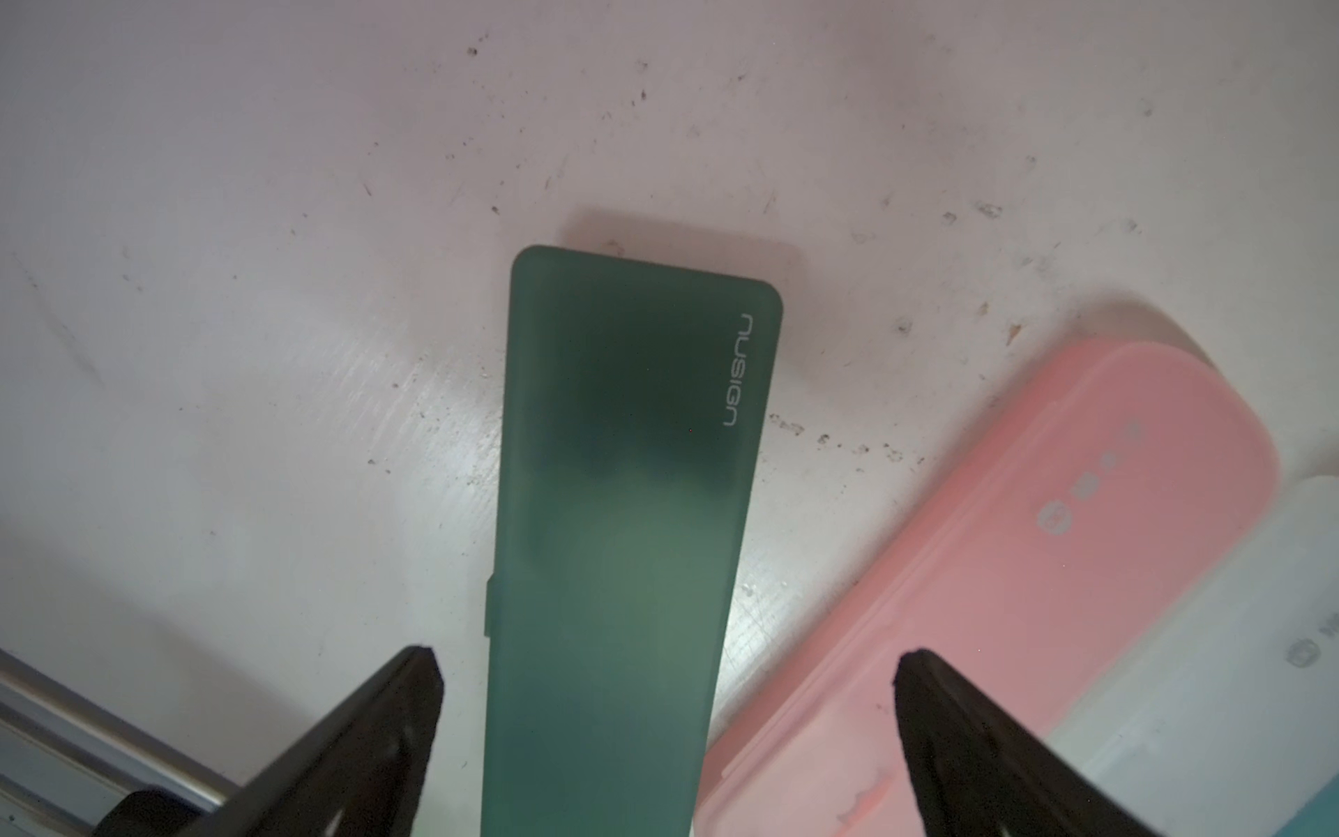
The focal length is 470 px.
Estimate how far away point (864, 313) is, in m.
0.141
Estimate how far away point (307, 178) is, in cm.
13.0
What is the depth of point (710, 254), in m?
0.137
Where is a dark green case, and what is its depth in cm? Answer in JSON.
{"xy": [639, 347], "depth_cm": 11.9}
